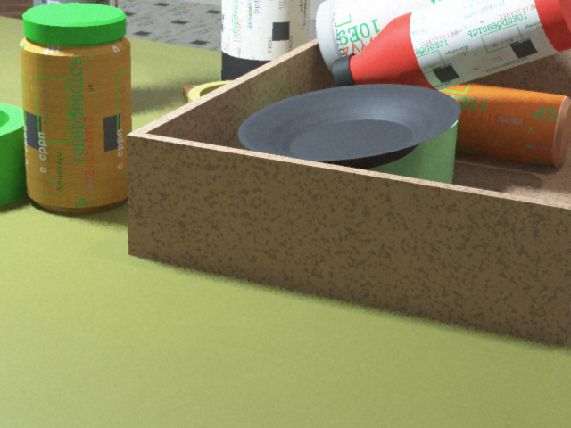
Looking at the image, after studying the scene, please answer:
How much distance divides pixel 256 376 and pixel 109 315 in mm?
101

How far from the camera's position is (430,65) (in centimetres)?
79.7

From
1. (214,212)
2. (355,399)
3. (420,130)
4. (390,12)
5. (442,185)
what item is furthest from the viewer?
(390,12)

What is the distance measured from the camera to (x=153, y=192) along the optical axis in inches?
26.90

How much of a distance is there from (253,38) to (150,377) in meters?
0.490

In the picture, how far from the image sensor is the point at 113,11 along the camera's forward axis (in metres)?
0.756

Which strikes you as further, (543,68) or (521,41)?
(543,68)

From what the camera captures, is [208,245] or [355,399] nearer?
[355,399]

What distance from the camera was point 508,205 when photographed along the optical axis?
59.9 centimetres

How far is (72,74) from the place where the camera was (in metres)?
0.727

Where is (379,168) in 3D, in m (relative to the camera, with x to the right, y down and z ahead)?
(0.062, -0.030, 0.779)

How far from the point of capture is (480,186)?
2.727ft

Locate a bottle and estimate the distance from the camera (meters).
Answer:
(459, 43), 0.783 meters

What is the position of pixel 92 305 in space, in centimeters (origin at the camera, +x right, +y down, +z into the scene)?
(-10.5, 5.0, 63.9)

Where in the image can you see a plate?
(351, 124)

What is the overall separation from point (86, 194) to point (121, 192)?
2.6cm

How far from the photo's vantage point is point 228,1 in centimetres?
100.3

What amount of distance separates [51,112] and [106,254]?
0.102 m

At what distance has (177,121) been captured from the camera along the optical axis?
71.7cm
